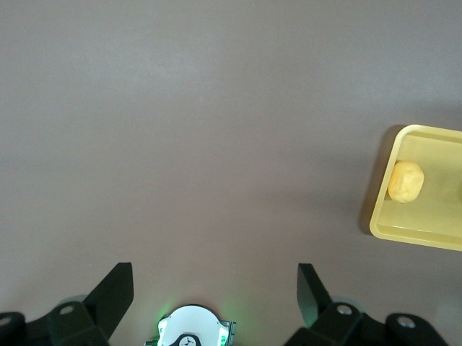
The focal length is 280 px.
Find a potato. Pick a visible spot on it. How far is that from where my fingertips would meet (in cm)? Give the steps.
Where the fingertips would meet: pixel (215, 281), depth ≈ 16.4 cm
Potato: pixel (406, 181), depth ≈ 58.7 cm
Forward = object depth - fingertip depth = 58.7 - 16.4 = 42.3 cm
Right of the fingertips ≈ 37.6 cm
Down from the fingertips ≈ -5.1 cm
Total distance = √(forward² + right² + down²) = √(42.3² + 37.6² + (-5.1)²) = 56.8 cm
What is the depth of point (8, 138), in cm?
65.5
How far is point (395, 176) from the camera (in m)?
0.601
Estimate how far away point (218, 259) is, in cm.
70.1
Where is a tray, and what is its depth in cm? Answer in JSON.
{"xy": [422, 235], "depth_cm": 64.8}
